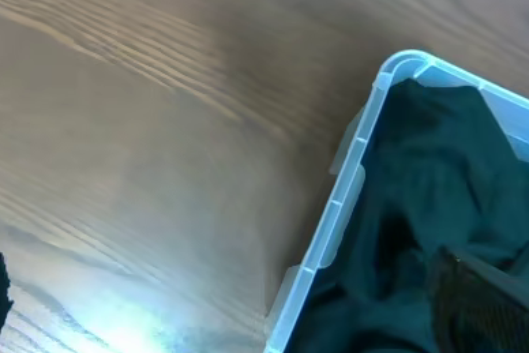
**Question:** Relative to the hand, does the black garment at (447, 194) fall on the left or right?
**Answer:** right

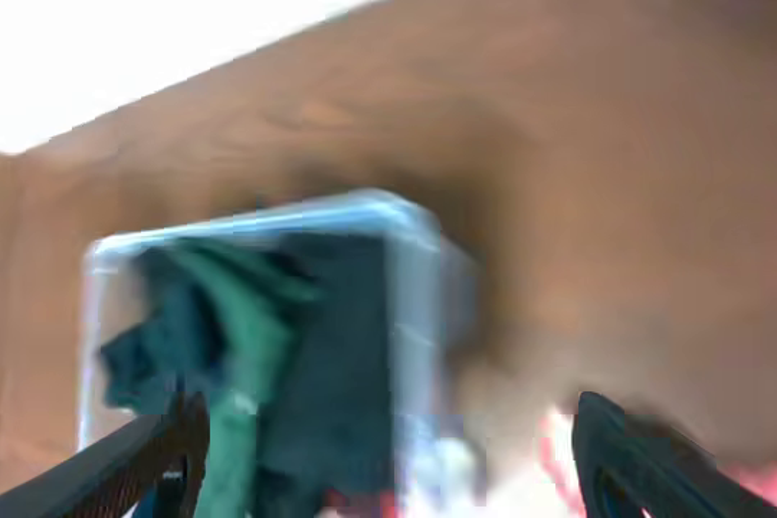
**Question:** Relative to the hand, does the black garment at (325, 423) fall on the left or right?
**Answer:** left

